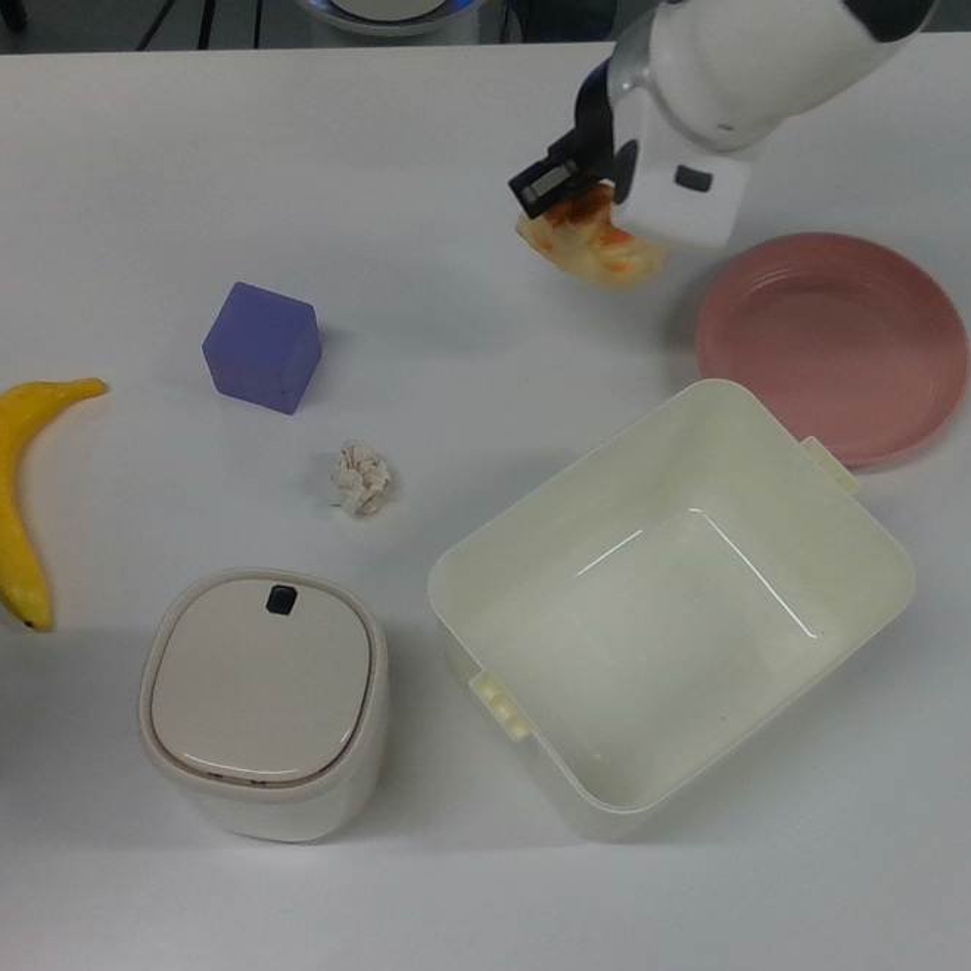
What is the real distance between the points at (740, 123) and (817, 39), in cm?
8.6
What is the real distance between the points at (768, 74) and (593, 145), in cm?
15.7
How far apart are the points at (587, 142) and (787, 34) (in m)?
0.186
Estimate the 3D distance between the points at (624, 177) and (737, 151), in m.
0.062
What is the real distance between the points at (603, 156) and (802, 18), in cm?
19.2
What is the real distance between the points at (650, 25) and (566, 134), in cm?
13.4
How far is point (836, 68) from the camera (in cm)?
58.3
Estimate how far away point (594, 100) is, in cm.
72.6
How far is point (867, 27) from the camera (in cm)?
55.9
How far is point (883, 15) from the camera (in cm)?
55.9
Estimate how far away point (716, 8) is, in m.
0.598
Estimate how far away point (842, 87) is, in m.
0.605
